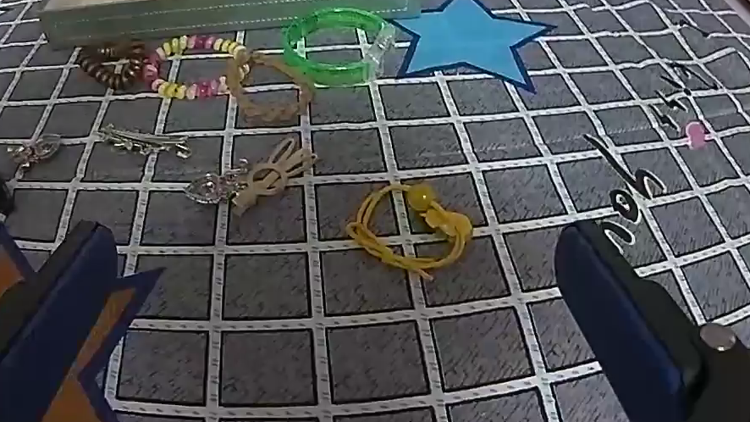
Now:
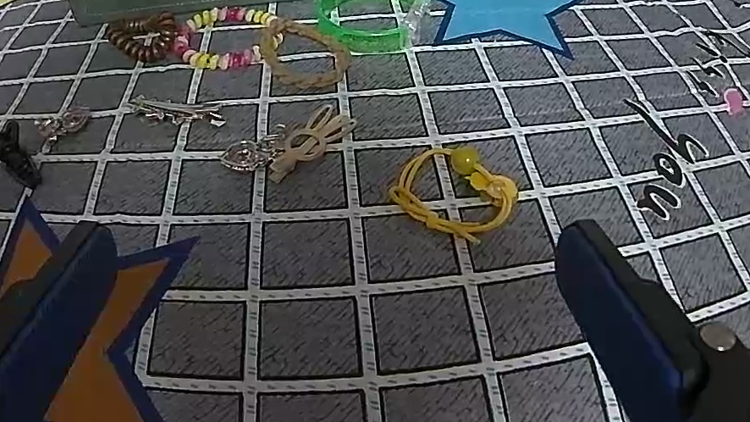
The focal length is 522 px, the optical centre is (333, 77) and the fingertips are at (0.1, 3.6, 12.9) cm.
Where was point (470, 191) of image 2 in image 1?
[425, 228]
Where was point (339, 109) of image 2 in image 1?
[301, 143]
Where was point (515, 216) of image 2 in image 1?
[468, 253]
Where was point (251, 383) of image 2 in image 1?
[213, 409]
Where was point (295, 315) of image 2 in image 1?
[254, 346]
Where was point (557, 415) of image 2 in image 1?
out of view
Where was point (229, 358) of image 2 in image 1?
[192, 386]
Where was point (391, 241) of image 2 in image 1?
[348, 275]
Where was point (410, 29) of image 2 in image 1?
[374, 61]
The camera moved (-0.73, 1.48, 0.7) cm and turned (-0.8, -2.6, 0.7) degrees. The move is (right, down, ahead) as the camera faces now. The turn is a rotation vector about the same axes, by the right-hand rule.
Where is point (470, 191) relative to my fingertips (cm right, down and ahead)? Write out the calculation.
In image 1: (425, 228)
Lens distortion: small
Corrected for the turn = (425, 228) rotated by (0.8, 2.6, -0.7) degrees = (451, 220)
Disparity in y = 220 − 191 = 29 px
Pixels from centre = 220 − 77 = 143 px
Depth = (focal length × move down − pixels from centre × move ahead) ÷ disparity = (522 × 1.48 − 143 × 0.7) ÷ 29 = (772.56 − 100.1) ÷ 29 = 672.46 ÷ 29 = 23.2 cm
Right of the camera ≈ 6.3 cm
Down from the camera ≈ 5.3 cm
Offset = (right, down, depth) − fingertips = (6.3, 5.3, 23.2) − (0.1, 3.6, 12.9) = (6.2, 1.7, 10.3) cm
Would the fingertips close on that exact spot? no
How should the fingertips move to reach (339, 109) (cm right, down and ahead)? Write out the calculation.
In image 1: (301, 143)
Lens distortion: small
Corrected for the turn = (301, 143) rotated by (0.8, 2.6, -0.7) degrees = (326, 136)
Disparity in y = 136 − 109 = 27 px
Pixels from centre = 136 − 77 = 59 px
Depth = (focal length × move down − pixels from centre × move ahead) ÷ disparity = (522 × 1.48 − 59 × 0.7) ÷ 27 = (772.56 − 41.3) ÷ 27 = 731.26 ÷ 27 = 27.1 cm
Right of the camera = (x − centre x) × depth ÷ focal length = (339 − 333) × 27.1 ÷ 522 = 0.3 cm
Down from the camera = (y − centre y) × depth ÷ focal length = (109 − 77) × 27.1 ÷ 522 = 1.7 cm
Offset = (right, down, depth) − fingertips = (0.3, 1.7, 27.1) − (0.1, 3.6, 12.9) = (0.2, -1.9, 14.2) cm
Would the fingertips close on that exact spot? no
